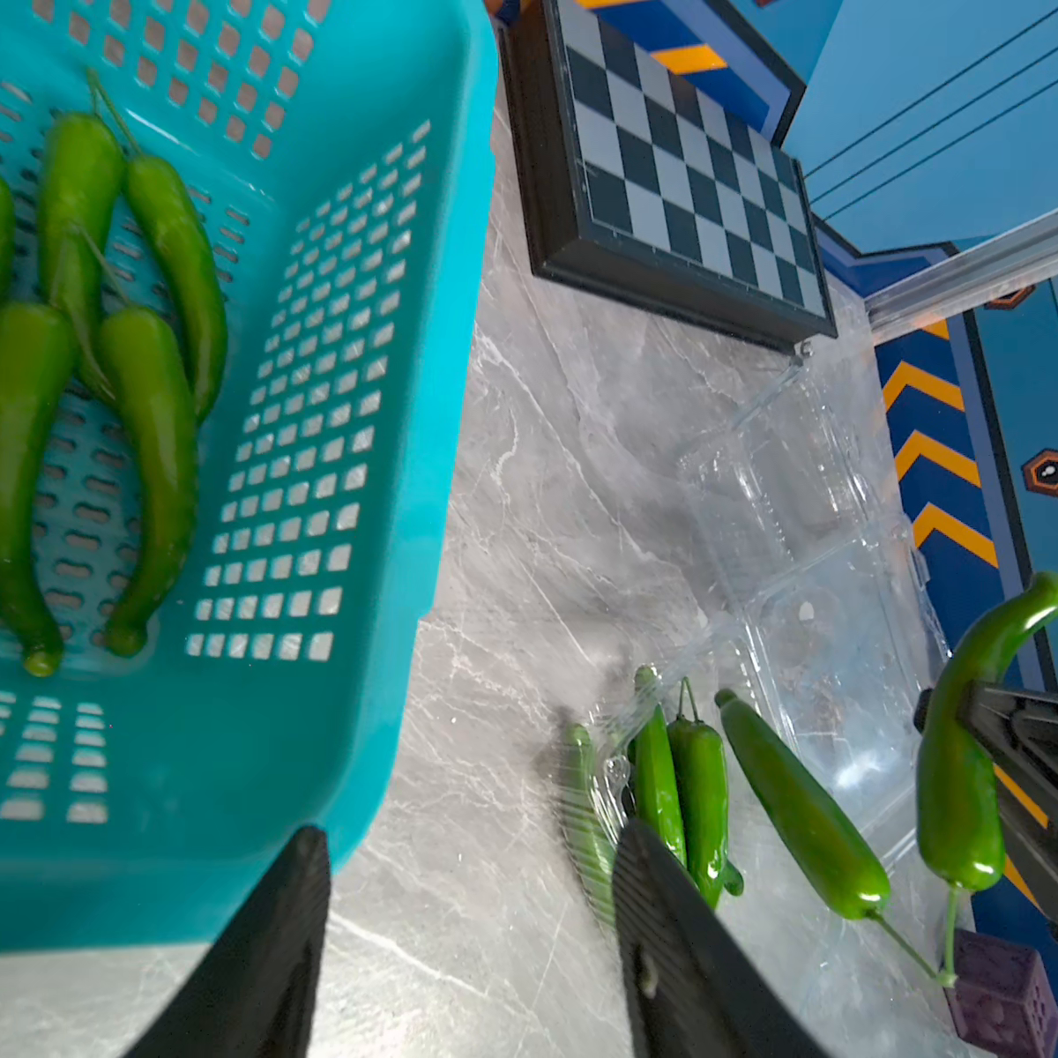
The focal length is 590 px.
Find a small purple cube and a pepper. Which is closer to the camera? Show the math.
Small purple cube: at (1003, 1008), depth ≈ 44.8 cm
Pepper: at (28, 350), depth ≈ 16.7 cm
Comparison: 16.7 < 44.8
Closer: pepper
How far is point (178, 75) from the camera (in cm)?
21.3
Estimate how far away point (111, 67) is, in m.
0.21
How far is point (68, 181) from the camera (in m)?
0.19
